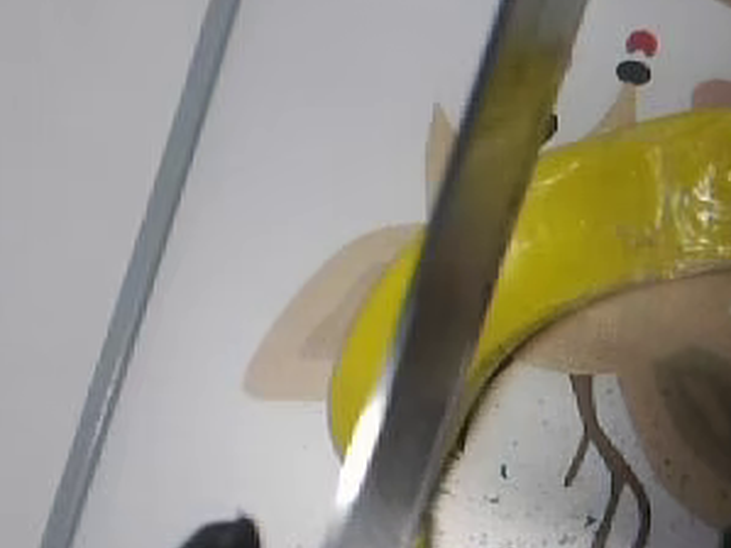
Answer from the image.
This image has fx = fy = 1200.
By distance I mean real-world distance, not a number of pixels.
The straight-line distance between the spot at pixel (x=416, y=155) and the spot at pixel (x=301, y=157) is 3 centimeters.
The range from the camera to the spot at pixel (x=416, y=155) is 28 centimeters.
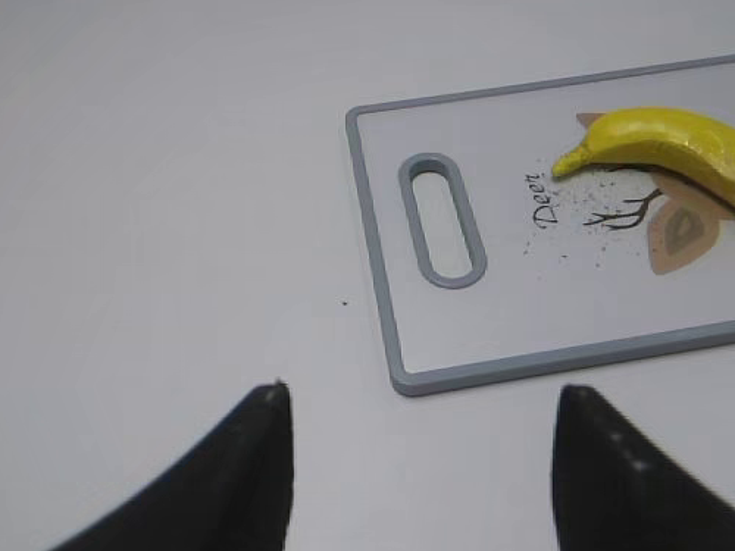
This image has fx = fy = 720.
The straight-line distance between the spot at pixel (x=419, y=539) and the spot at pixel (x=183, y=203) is 24 centimeters.
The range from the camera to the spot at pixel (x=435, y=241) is 41 centimeters.
